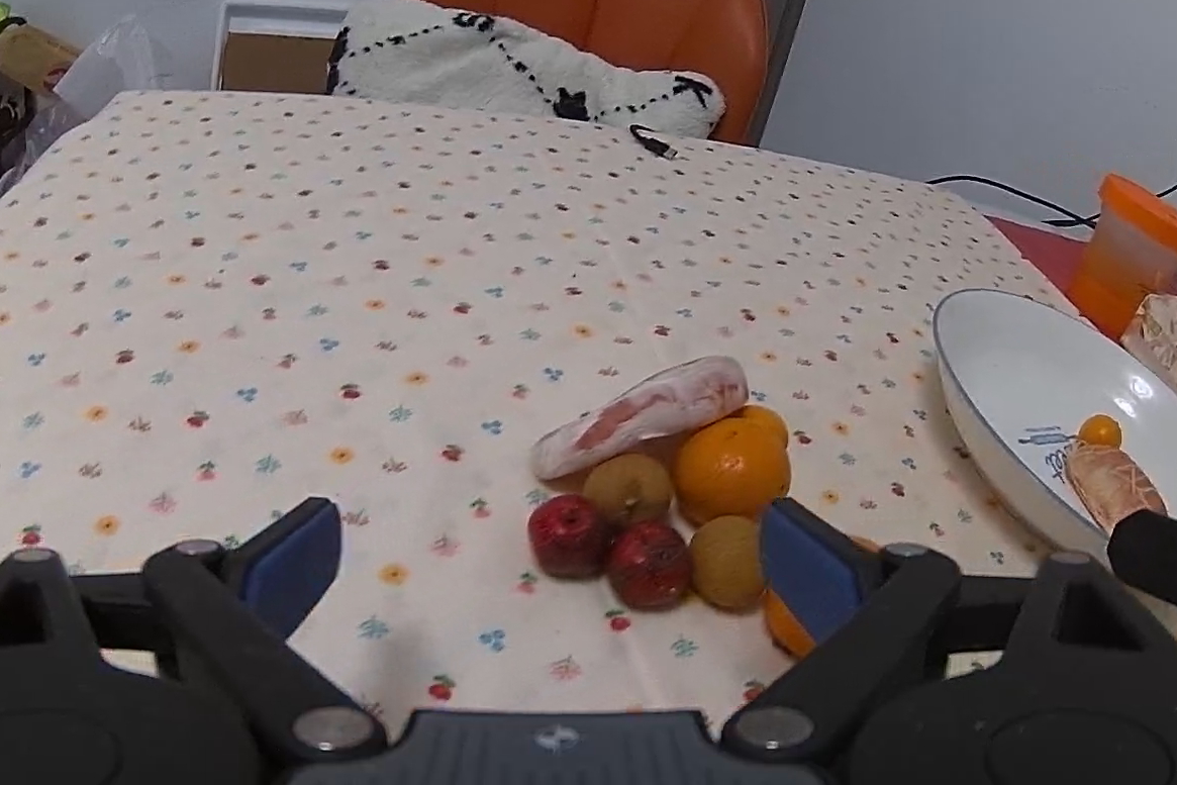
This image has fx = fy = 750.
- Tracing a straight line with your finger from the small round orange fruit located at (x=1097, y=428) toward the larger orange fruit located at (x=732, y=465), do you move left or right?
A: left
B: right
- A
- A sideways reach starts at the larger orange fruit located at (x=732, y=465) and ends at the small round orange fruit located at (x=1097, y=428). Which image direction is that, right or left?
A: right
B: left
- A
